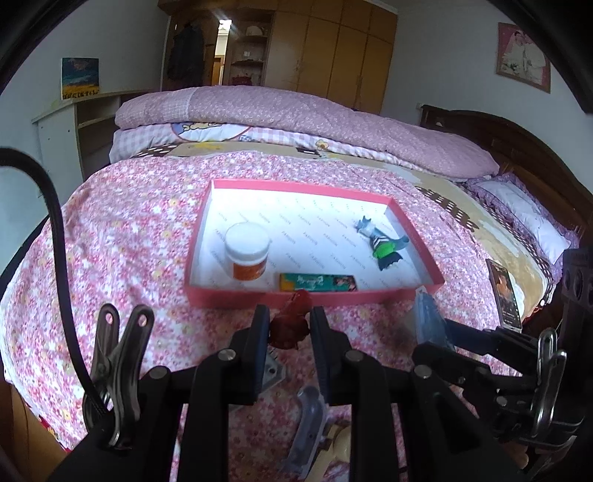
Please tell me the depth of point (328, 317) as seen from the camera. Roughly 20.5 centimeters
How far back from the lens is point (163, 175)? Roughly 36.7 centimeters
what depth is point (297, 81) at Roughly 220.3 centimeters
What distance is there between point (328, 317) and point (163, 175)? Roughly 37.9 centimeters
I'd like the distance from the camera to point (96, 302). Roughly 15.8 centimeters
what is distance between point (212, 121) and point (297, 81) Roughly 232.7 centimeters
What depth would a depth sensor at the camera report for point (209, 185)? Roughly 27.3 centimeters
